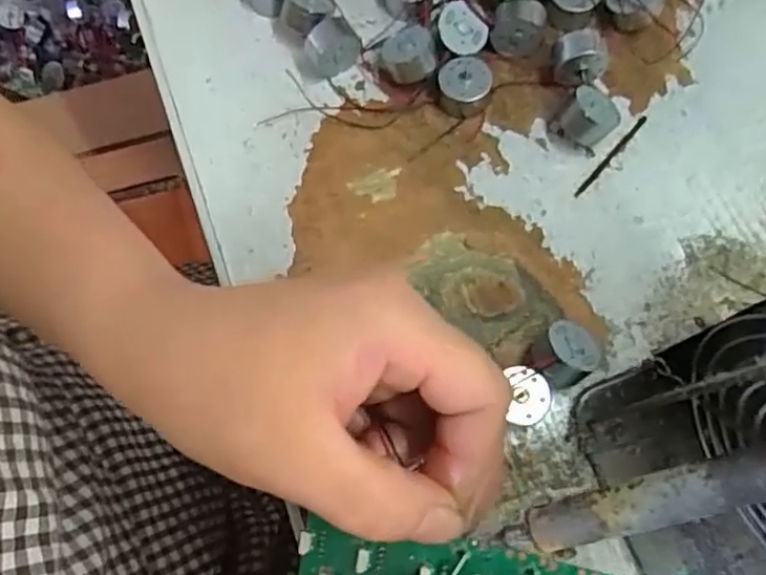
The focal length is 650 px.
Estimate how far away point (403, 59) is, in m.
0.291
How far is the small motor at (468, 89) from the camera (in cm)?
29.6
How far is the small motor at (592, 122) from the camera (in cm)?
28.6
